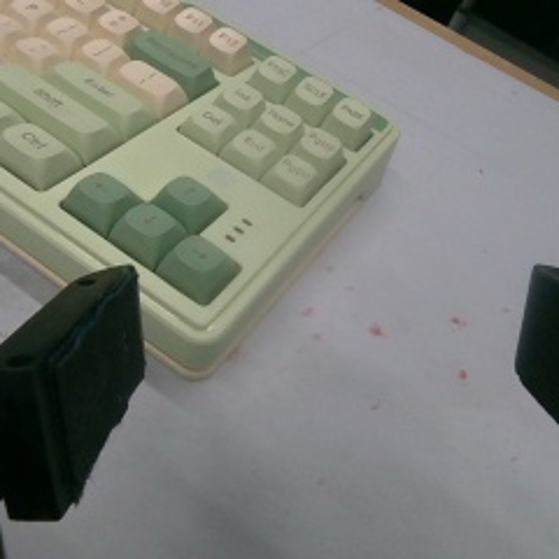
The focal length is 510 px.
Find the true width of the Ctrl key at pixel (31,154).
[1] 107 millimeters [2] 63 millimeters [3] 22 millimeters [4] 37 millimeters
3
